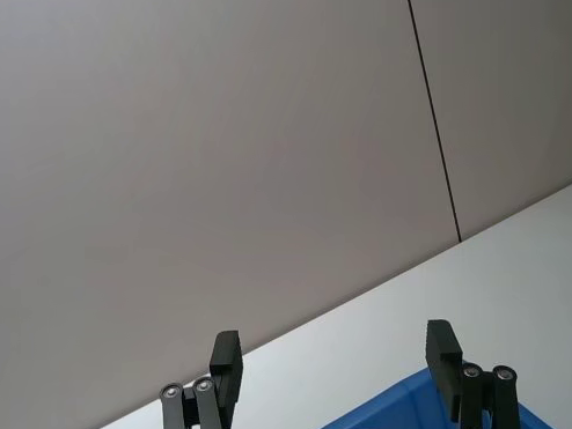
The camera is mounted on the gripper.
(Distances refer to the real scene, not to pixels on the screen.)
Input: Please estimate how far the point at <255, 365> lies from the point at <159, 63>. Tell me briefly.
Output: Around 36.9cm.
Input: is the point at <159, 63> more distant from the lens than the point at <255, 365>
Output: no
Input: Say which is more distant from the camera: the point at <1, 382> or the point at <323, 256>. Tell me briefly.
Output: The point at <323, 256>, it's more distant.
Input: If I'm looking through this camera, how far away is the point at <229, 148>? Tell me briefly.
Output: It's 53.6cm away.
